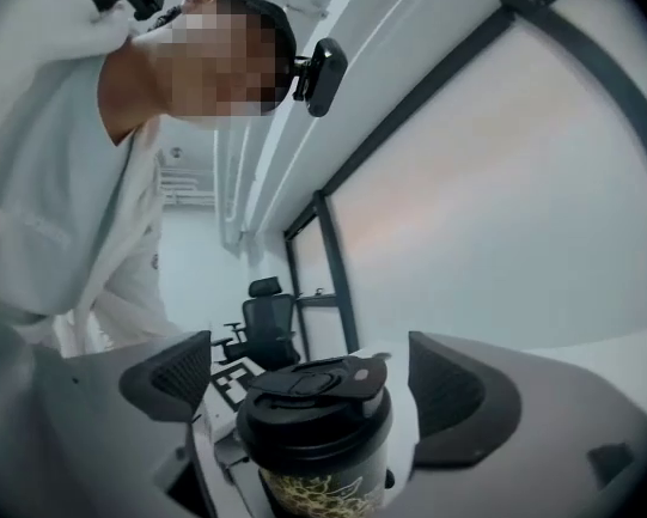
Question: how far away is the point at x=183, y=218 from the camera in this shot
Use m. Roughly is fine.
Answer: about 2.5 m

Question: Let me know the depth of the point at x=343, y=278. Use m. Roughly is fine.
Answer: about 1.4 m

Question: the camera and the point at x=224, y=142 more than 2 m apart? (yes/no)
Answer: no

